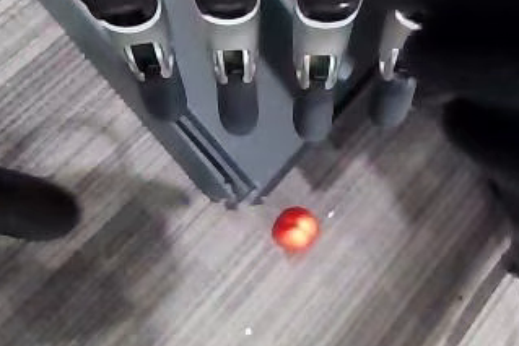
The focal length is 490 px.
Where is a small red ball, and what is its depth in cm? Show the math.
Pixel: (296, 229)
Edge pixels: (286, 248), (306, 209)
Apparent size = sqrt((306 - 286)^2 + (248 - 209)^2) = 44 px
Physical size ≈ 5.8 cm
Distance from the camera = focal length * physical size / apparent size = 490 * 5.8 / 44 = 64.6 cm
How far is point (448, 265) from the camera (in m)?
0.832
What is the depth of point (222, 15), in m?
0.125
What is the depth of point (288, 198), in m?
0.692
